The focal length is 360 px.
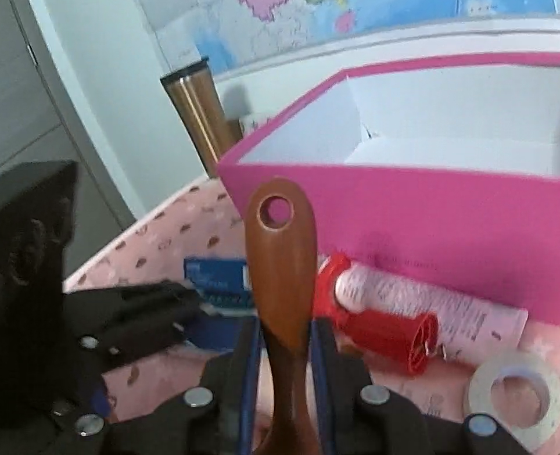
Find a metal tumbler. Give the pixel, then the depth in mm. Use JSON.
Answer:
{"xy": [200, 111], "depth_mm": 543}

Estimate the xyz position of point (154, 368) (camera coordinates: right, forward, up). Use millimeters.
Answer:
(-106, 270, -117)

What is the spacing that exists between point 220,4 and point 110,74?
0.649 m

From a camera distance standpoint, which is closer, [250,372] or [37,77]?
[250,372]

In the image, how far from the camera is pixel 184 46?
674 millimetres

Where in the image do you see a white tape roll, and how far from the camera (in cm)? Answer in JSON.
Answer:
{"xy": [516, 396], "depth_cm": 14.6}

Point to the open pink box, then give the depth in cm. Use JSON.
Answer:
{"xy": [420, 204], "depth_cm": 19.0}

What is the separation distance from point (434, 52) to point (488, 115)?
0.104 m

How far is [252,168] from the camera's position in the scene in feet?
0.890

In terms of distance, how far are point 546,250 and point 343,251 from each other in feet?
0.490

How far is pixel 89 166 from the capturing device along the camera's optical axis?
134.9 cm

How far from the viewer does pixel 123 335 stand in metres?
0.143

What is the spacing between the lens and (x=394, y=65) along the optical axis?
377 millimetres

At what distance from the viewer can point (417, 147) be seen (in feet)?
1.324

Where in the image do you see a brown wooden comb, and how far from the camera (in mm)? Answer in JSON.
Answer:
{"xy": [280, 276], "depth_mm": 106}

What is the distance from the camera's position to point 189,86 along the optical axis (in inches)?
20.28

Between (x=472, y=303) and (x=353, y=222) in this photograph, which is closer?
(x=472, y=303)

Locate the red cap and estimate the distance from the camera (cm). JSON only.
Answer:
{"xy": [384, 334], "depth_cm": 18.4}

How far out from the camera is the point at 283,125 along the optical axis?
36.5cm

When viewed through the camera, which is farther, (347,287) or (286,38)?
(286,38)

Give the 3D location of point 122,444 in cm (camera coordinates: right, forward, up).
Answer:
(-3.5, 6.3, -4.8)

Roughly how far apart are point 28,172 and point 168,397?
0.657ft
